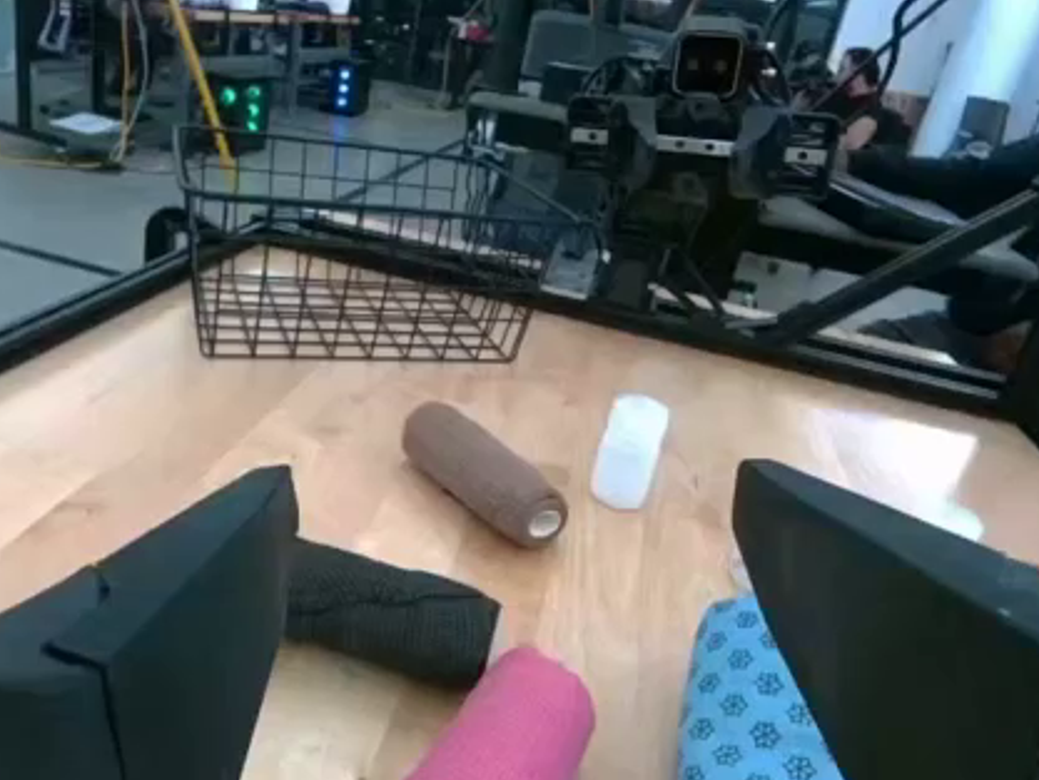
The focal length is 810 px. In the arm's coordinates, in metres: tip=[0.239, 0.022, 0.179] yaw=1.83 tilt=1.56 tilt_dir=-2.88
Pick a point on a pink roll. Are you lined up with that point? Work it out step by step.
Pink roll: at (514, 746)
Going straight down, the gripper lands: below the picture
Error right in the picture ≈ 0.037 m
Error up in the picture ≈ 0.097 m
Picture right, in the arm's axes = (cos(yaw), sin(yaw)) = (cos(1.83), sin(1.83)) = (-0.256, 0.967)
Picture up, in the arm's axes = (-sin(yaw), cos(yaw)) = (-0.967, -0.256)
Move = error right · picture right + error up · picture up = 0.037 · (-0.256, 0.967) + 0.097 · (-0.967, -0.256) = (-0.103, 0.011) m
New position = tip + move = (0.239, 0.022) + (-0.103, 0.011) = (0.136, 0.033) m
Length of the move = √((-0.103)² + 0.011²) = 0.104 m
Lined up (within 0.02 m)? 0.104 ≥ 0.02, so no
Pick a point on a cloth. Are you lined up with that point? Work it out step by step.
Cloth: at (751, 746)
Going straight down, the gripper lands: below the picture
Error right in the picture ≈ 0.122 m
Error up in the picture ≈ 0.113 m
Picture right, in the arm's axes = (cos(yaw), sin(yaw)) = (cos(1.83), sin(1.83)) = (-0.256, 0.967)
Picture up, in the arm's axes = (-sin(yaw), cos(yaw)) = (-0.967, -0.256)
Move = error right · picture right + error up · picture up = 0.122 · (-0.256, 0.967) + 0.113 · (-0.967, -0.256) = (-0.141, 0.089) m
New position = tip + move = (0.239, 0.022) + (-0.141, 0.089) = (0.098, 0.111) m
Length of the move = √((-0.141)² + 0.089²) = 0.167 m
Lined up (within 0.02 m)? 0.167 ≥ 0.02, so no
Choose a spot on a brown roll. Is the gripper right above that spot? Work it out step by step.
Brown roll: at (497, 484)
Going straight down, the gripper lands: below the picture
Error right in the picture ≈ 0.042 m
Error up in the picture ≈ 0.263 m
Picture right, in the arm's axes = (cos(yaw), sin(yaw)) = (cos(1.83), sin(1.83)) = (-0.256, 0.967)
Picture up, in the arm's axes = (-sin(yaw), cos(yaw)) = (-0.967, -0.256)
Move = error right · picture right + error up · picture up = 0.042 · (-0.256, 0.967) + 0.263 · (-0.967, -0.256) = (-0.265, -0.027) m
New position = tip + move = (0.239, 0.022) + (-0.265, -0.027) = (-0.026, -0.005) m
Length of the move = √((-0.265)² + (-0.027)²) = 0.266 m
Lined up (within 0.02 m)? 0.266 ≥ 0.02, so no
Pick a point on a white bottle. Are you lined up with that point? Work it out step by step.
White bottle: at (641, 417)
Going straight down, the gripper lands: below the picture
Error right in the picture ≈ 0.122 m
Error up in the picture ≈ 0.314 m
Picture right, in the arm's axes = (cos(yaw), sin(yaw)) = (cos(1.83), sin(1.83)) = (-0.256, 0.967)
Picture up, in the arm's axes = (-sin(yaw), cos(yaw)) = (-0.967, -0.256)
Move = error right · picture right + error up · picture up = 0.122 · (-0.256, 0.967) + 0.314 · (-0.967, -0.256) = (-0.335, 0.038) m
New position = tip + move = (0.239, 0.022) + (-0.335, 0.038) = (-0.096, 0.060) m
Length of the move = √((-0.335)² + 0.038²) = 0.337 m
Lined up (within 0.02 m)? 0.337 ≥ 0.02, so no
